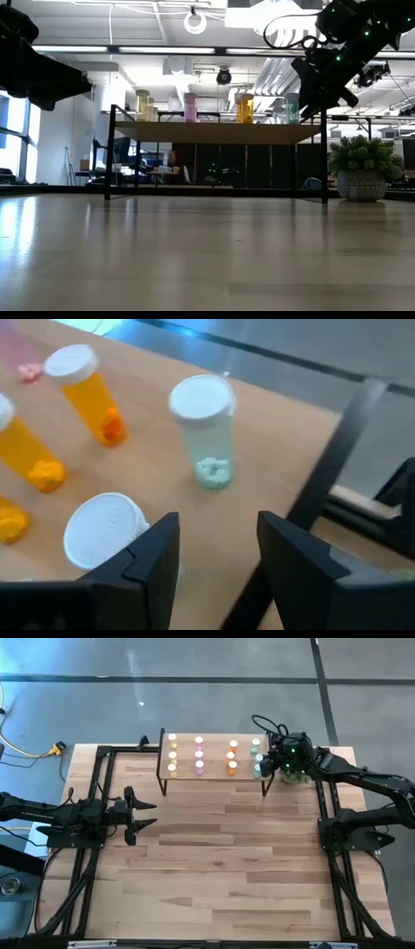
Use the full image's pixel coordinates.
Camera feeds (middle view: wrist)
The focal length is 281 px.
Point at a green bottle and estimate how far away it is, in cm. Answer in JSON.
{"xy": [106, 531], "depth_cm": 8.9}
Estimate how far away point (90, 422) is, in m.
0.17
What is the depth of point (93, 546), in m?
0.09
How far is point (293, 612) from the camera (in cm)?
7.7
